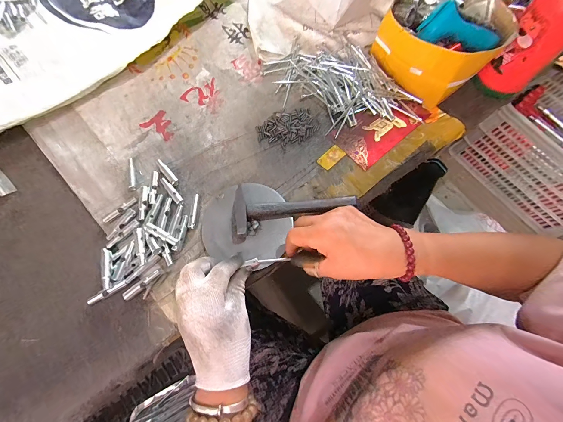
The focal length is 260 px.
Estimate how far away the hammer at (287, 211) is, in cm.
37.3
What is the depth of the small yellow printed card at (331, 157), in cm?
41.6
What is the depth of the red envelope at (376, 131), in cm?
43.3
